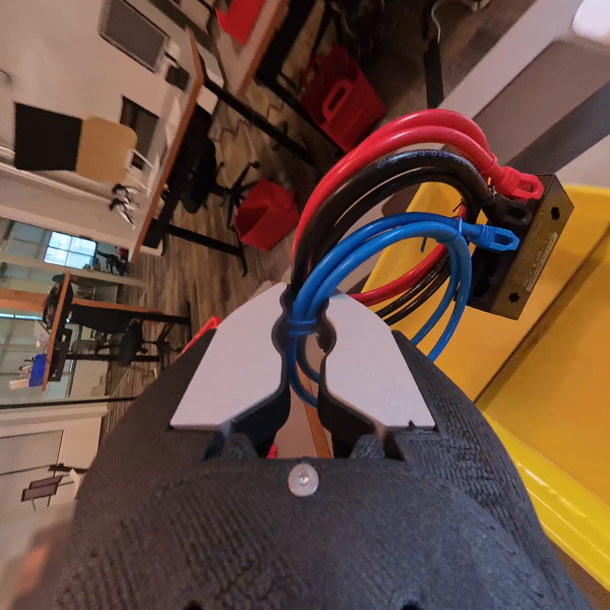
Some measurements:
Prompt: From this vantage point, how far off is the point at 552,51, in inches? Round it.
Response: Approx. 11 inches

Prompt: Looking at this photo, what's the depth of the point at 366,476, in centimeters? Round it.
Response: Approx. 5 centimeters

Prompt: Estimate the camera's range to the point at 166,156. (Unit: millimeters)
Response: Approx. 1296 millimeters

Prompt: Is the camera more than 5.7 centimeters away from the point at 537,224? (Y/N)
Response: Y

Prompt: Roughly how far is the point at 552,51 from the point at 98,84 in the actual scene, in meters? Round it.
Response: Approx. 4.62 meters

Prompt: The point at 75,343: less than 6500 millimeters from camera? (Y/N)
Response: Y

